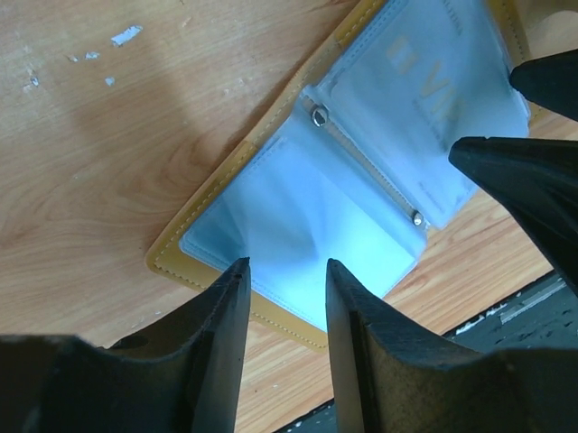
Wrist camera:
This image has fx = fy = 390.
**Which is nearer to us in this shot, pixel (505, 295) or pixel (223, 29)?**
pixel (223, 29)

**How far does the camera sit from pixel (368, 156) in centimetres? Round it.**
about 15cm

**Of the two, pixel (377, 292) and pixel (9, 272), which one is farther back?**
pixel (377, 292)

